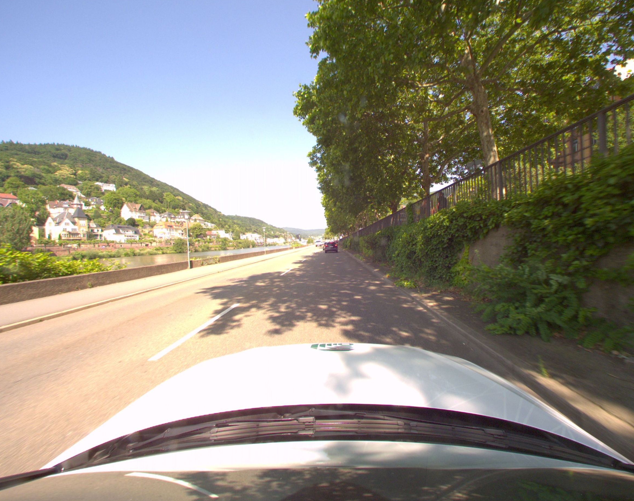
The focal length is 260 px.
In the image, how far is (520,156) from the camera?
4511 millimetres

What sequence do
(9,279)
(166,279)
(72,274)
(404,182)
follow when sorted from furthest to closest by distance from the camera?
(404,182)
(166,279)
(72,274)
(9,279)

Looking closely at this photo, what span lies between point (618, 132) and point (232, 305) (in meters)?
7.26

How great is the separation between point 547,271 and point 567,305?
63 centimetres

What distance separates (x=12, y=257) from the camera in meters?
9.53

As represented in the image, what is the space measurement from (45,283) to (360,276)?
1134 centimetres

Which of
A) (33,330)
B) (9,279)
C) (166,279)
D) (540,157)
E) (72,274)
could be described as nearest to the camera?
(540,157)

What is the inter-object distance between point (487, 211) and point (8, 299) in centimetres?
1339

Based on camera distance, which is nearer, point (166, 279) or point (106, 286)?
point (106, 286)

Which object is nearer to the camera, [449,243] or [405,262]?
[449,243]

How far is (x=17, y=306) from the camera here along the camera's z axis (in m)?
8.12

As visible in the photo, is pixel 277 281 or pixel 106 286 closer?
pixel 277 281

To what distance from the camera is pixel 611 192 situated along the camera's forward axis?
2551 millimetres

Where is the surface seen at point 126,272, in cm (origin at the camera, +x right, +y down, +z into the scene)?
(-916, 103, 1321)

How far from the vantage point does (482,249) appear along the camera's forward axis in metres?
5.67

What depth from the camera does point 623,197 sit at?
2.51 m

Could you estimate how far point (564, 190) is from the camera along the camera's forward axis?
3.16 metres

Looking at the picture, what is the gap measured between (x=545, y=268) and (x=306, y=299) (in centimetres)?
500

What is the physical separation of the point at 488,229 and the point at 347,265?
38.8 feet

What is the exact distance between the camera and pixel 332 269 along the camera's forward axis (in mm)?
14630

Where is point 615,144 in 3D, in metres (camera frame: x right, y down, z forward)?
(3.46, -1.21, 2.87)

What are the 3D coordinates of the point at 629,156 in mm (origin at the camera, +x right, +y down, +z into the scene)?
(3244, -957, 2570)

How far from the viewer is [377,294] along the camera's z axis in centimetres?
745
